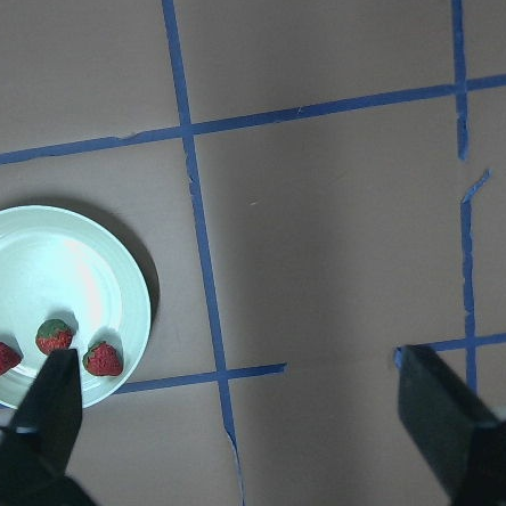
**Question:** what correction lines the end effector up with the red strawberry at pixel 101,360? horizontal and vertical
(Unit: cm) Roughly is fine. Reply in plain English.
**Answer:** The offset is 11 cm left and 14 cm down.

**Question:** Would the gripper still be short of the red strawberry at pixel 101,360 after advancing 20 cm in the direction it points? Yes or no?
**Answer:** Yes.

